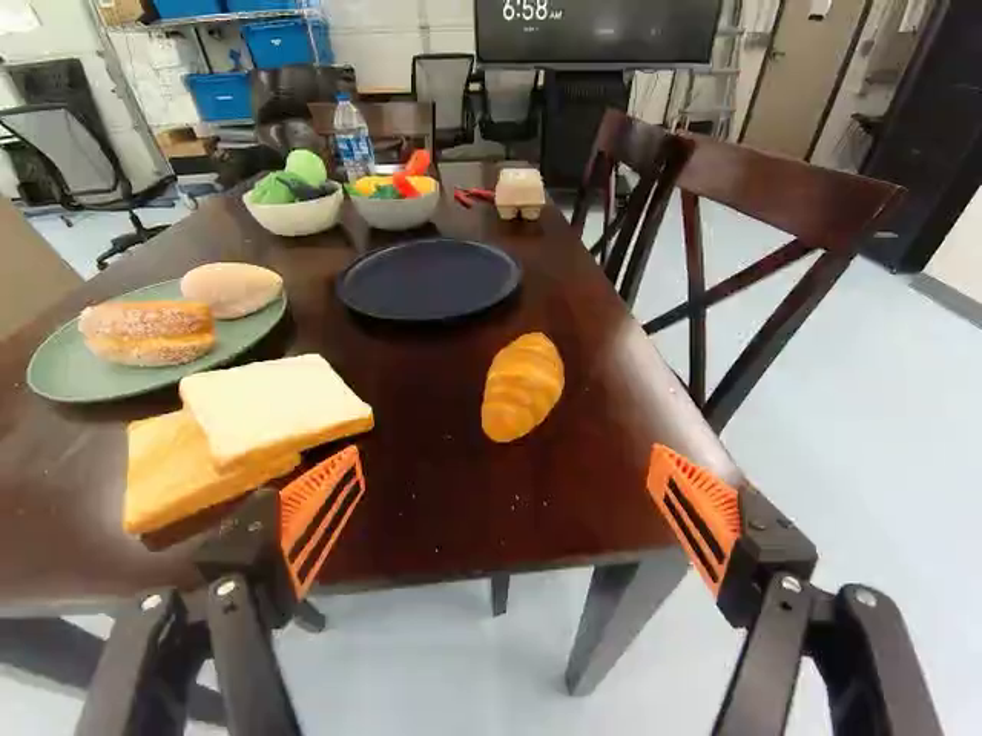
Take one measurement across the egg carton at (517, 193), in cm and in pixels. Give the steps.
True span ≈ 9.7 cm
Edge pixels: (494, 193), (545, 193)
Span in the image = 545 - 494 = 51 px
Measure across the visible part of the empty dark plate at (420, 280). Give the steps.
True span ≈ 25.4 cm
Edge pixels: (339, 280), (520, 280)
Span in the image = 520 - 339 = 181 px
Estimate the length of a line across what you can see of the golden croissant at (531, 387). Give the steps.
True span ≈ 7.1 cm
Edge pixels: (484, 387), (563, 387)
Span in the image = 563 - 484 = 79 px
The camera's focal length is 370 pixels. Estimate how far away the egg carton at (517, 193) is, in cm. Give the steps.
Distance = focal length × true span / span in the image = 370 × 9.7 / 51 = 70.4 cm
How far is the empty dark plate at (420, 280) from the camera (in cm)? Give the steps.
Distance = focal length × true span / span in the image = 370 × 25.4 / 181 = 51.9 cm
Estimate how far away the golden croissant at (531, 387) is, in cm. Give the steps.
Distance = focal length × true span / span in the image = 370 × 7.1 / 79 = 33.3 cm
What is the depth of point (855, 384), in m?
1.425
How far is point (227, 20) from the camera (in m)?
2.117
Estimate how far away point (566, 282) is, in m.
0.528
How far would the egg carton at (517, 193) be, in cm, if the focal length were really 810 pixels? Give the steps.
Distance = focal length × true span / span in the image = 810 × 9.7 / 51 = 154.1 cm
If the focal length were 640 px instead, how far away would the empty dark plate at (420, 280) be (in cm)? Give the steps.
Distance = focal length × true span / span in the image = 640 × 25.4 / 181 = 89.8 cm
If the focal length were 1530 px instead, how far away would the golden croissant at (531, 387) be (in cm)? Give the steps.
Distance = focal length × true span / span in the image = 1530 × 7.1 / 79 = 137.5 cm
